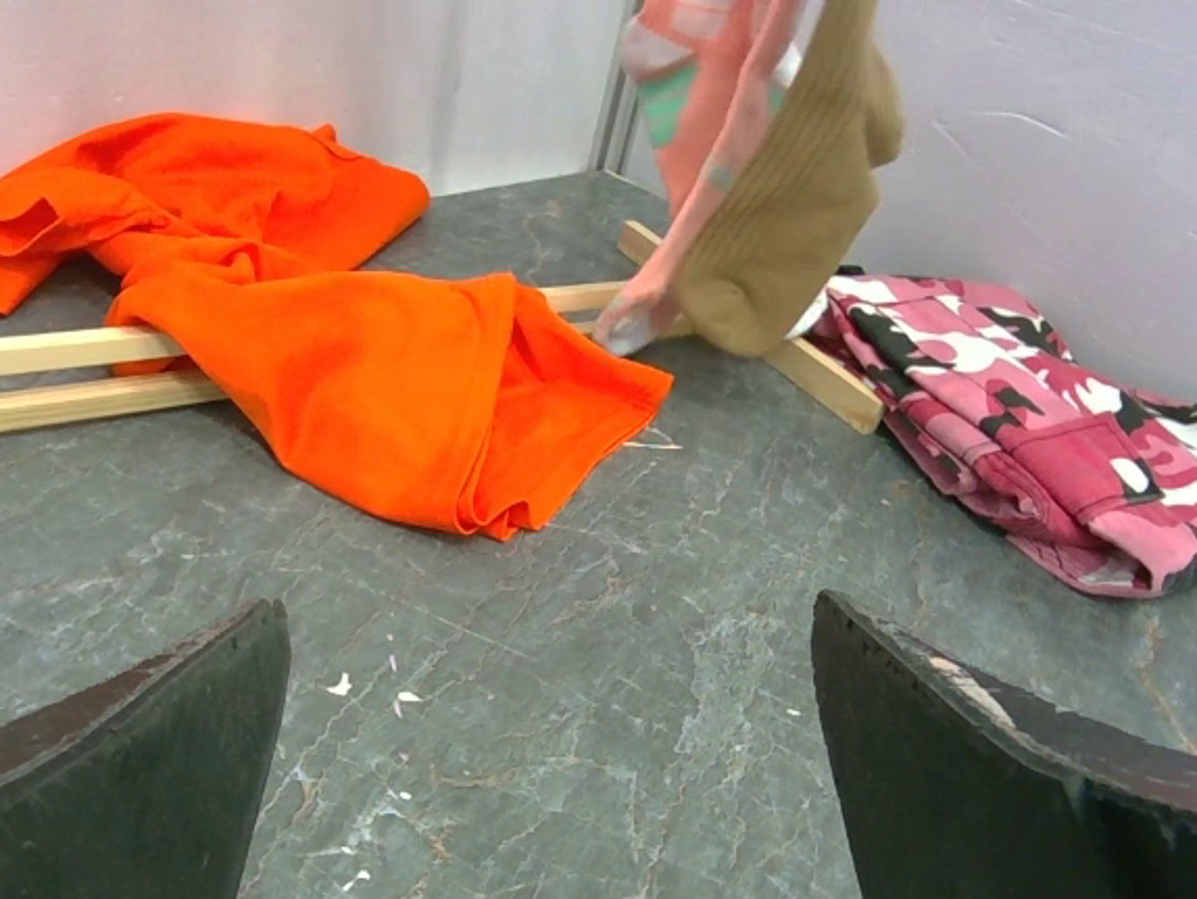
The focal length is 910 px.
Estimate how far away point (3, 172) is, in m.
0.51
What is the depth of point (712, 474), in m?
0.50
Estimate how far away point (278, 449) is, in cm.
41.8
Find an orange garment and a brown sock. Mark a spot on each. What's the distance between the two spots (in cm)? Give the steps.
Orange garment: at (420, 386), depth ≈ 44.9 cm
Brown sock: at (801, 199), depth ≈ 46.4 cm
Difference in the image plane ≈ 21.8 cm
Depth difference = 46.4 - 44.9 = 1.5 cm
Distance = sqrt(difference in the image plane^2 + depth difference^2) = sqrt(21.8^2 + 1.5^2) = 21.9 cm
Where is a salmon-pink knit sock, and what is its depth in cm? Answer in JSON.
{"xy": [703, 46], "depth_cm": 48.3}
